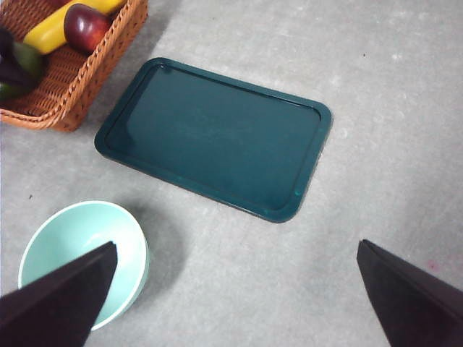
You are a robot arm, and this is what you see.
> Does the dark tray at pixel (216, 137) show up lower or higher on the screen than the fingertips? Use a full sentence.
In the image, the dark tray at pixel (216, 137) appears higher than the fingertips.
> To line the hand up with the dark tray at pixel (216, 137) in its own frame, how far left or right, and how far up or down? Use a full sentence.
It's 2.6 cm left and 3.5 cm down in the gripper's frame.
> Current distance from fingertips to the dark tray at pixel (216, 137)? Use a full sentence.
The dark tray at pixel (216, 137) sits 29.6 cm from the gripper's fingertips.
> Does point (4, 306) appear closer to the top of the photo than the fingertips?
No.
